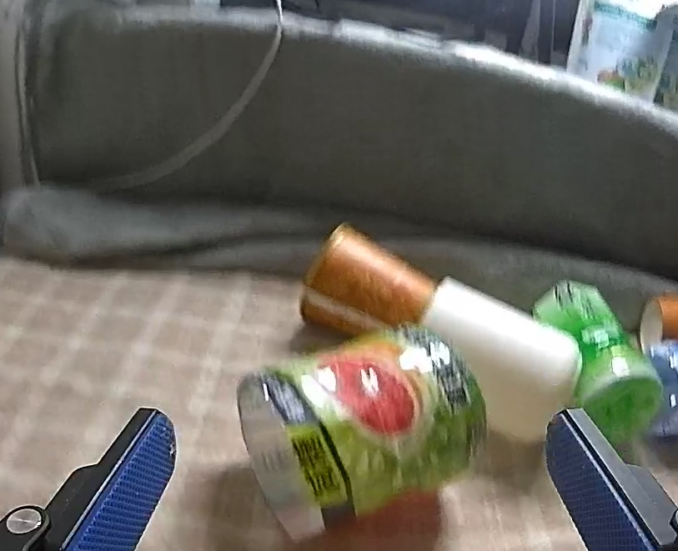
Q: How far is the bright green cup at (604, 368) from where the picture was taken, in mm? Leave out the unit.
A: 277
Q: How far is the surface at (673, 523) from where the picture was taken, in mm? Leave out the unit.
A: 65
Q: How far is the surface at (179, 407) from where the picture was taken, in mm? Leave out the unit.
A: 275
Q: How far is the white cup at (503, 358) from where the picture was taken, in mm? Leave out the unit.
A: 271
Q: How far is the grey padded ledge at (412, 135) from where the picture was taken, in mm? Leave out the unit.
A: 392
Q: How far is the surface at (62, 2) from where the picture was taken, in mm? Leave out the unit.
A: 348
